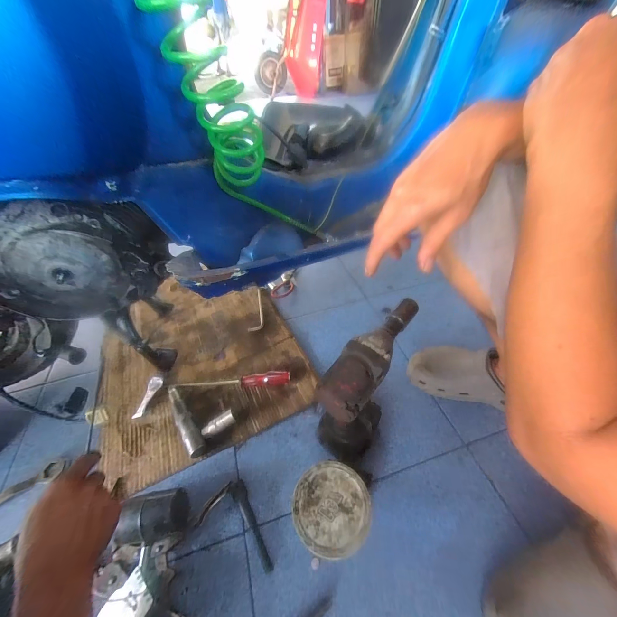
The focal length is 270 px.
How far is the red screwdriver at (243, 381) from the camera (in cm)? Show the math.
Opposite edges: (174, 384), (290, 379)
Real size across the view ≈ 24.7 cm
Apparent size = √((290 - 174)² + (384 - 379)²) = 116 px
Depth = focal length × real size / apparent size = 270 × 24.7 / 116 = 57.5 cm
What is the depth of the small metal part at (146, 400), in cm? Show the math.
Opposite edges: (160, 376), (132, 419)
Real size across the view ≈ 10.7 cm
Apparent size = √((160 - 132)² + (419 - 376)²) = 51 px
Depth = focal length × real size / apparent size = 270 × 10.7 / 51 = 56.6 cm
